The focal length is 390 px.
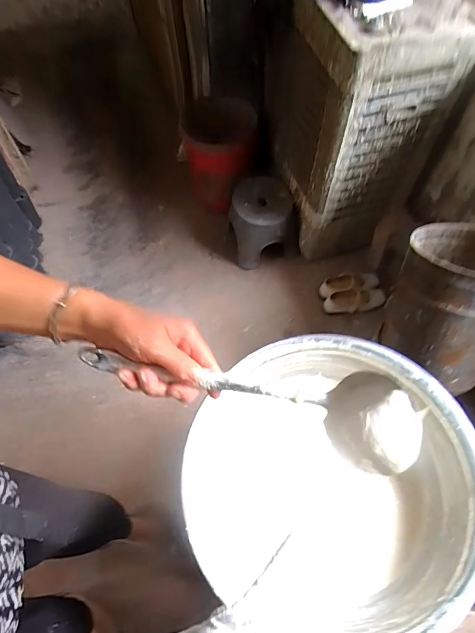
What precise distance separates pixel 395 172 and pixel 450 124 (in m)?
0.211

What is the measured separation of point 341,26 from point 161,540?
1515mm

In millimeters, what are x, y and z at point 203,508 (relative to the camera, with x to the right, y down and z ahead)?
(-57, 323, 624)

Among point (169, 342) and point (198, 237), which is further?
point (198, 237)

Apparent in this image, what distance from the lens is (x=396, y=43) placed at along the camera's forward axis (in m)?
1.032

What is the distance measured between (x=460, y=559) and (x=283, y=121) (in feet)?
5.668

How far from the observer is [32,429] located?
1.339 meters

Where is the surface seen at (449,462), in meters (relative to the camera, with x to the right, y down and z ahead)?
(0.412, 0.286, 0.724)

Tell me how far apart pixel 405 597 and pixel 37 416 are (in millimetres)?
1248

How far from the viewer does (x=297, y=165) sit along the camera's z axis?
1913 mm

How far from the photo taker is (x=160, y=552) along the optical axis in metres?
1.093

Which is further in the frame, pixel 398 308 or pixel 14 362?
pixel 14 362

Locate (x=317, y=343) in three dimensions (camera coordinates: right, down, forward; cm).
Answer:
(16.2, 5.7, 77.3)

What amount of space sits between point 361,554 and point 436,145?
1.346m

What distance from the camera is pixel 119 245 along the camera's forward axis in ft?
5.976

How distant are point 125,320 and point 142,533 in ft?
3.357

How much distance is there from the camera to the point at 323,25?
108.2 cm

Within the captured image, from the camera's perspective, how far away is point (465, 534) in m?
0.622

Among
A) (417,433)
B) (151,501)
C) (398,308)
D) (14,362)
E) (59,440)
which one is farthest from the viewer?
(14,362)

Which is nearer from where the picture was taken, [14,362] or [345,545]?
[345,545]

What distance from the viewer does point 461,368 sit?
3.061 feet

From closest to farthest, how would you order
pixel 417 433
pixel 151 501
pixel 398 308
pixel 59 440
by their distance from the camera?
pixel 417 433
pixel 398 308
pixel 151 501
pixel 59 440

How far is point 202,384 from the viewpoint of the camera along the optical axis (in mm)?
381
